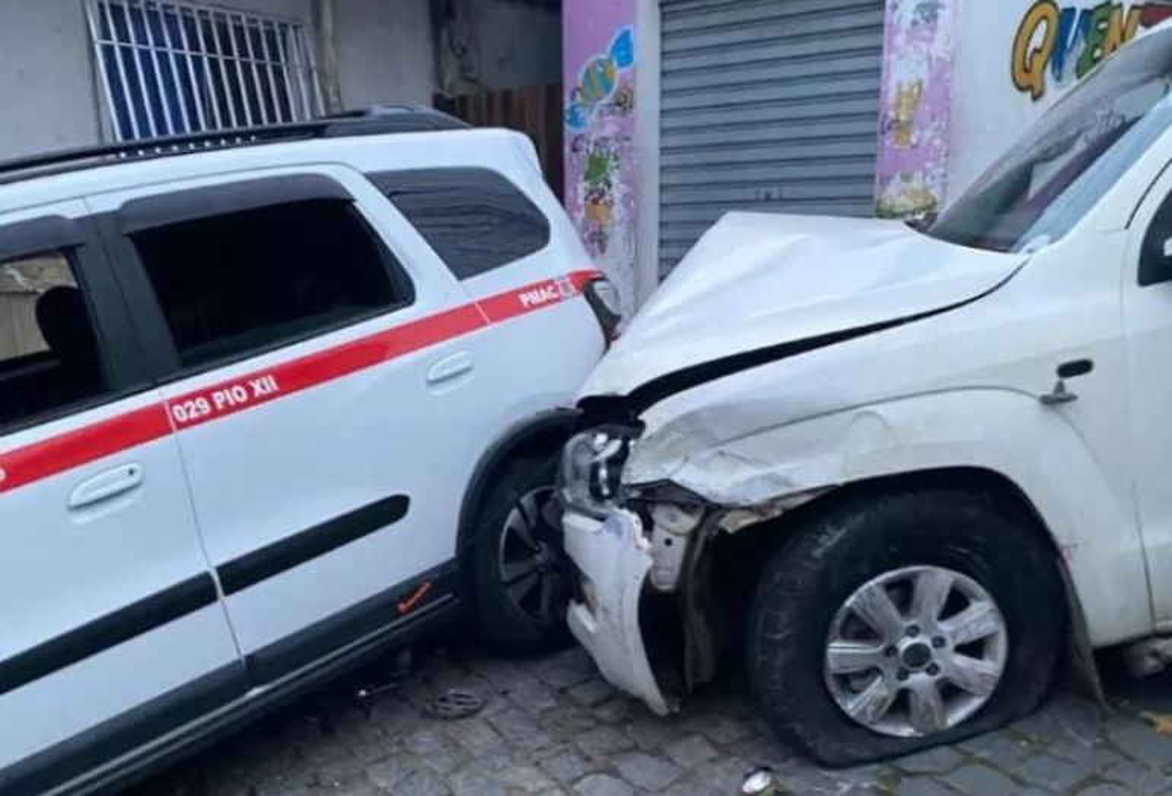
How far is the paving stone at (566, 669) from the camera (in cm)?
406.2
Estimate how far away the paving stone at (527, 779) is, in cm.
335.7
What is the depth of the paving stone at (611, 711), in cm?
372.9
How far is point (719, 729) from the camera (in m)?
3.543
